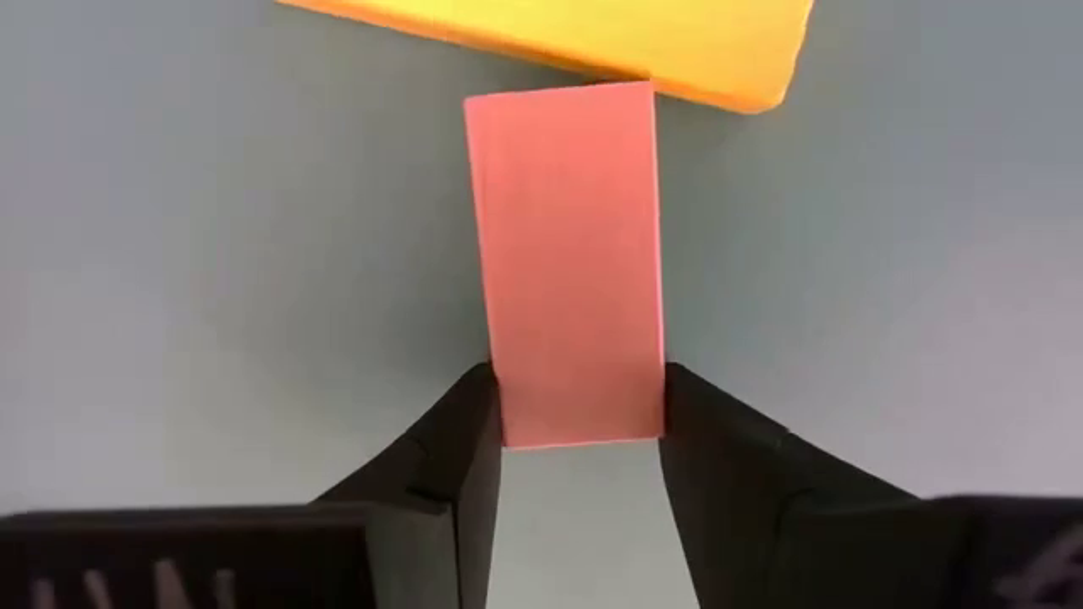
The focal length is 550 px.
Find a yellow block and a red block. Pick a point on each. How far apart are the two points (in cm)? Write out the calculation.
Yellow block: pixel (713, 48), depth ≈ 8.3 cm
Red block: pixel (562, 141), depth ≈ 8.5 cm
Difference in the image plane ≈ 2.7 cm
Depth difference = 8.5 - 8.3 = 0.2 cm
Distance = √(difference in the image plane² + depth difference²) = √(2.7² + 0.2²) = 2.7 cm
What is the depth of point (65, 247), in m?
0.10
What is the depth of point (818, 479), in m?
0.06
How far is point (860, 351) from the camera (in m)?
0.11
